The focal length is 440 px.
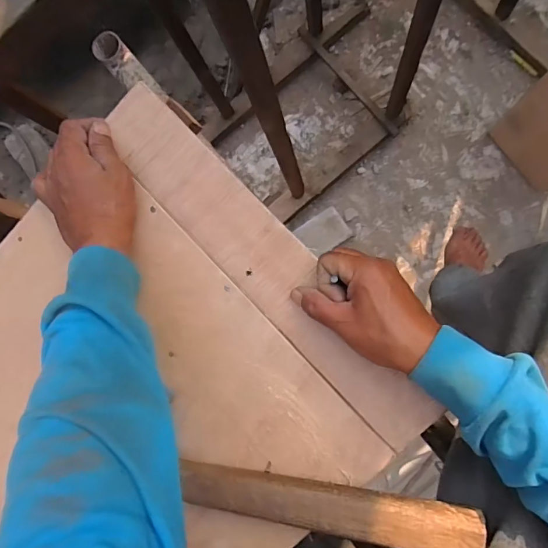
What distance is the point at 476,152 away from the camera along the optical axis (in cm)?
235.3

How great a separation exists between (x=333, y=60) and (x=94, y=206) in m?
2.429

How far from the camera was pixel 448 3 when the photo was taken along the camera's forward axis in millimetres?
2409

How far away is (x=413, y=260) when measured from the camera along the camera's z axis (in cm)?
239.6

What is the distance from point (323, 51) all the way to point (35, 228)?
7.877 ft

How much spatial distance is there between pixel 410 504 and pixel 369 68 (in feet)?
8.380

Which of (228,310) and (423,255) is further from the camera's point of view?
(423,255)

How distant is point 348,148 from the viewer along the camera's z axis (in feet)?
7.947

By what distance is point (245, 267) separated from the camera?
15.69 inches

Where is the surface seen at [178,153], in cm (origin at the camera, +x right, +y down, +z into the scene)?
(-8.9, -11.3, 40.9)

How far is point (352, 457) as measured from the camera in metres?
0.386

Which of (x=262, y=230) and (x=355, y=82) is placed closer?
(x=262, y=230)

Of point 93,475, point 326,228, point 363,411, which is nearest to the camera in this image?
point 93,475

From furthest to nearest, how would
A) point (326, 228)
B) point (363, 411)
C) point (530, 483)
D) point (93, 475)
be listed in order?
point (326, 228), point (363, 411), point (530, 483), point (93, 475)

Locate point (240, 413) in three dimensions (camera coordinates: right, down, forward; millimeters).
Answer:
(-31, 128, 404)

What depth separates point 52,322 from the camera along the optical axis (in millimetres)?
330

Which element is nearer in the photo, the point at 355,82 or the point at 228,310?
the point at 228,310

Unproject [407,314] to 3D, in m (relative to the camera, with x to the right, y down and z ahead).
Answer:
(0.098, 0.030, 0.324)

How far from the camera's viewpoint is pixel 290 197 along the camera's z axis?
2424 mm

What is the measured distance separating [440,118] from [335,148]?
0.593m

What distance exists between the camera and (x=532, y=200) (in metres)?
2.375

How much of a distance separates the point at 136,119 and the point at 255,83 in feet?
2.657

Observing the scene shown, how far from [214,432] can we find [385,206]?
218.5 cm
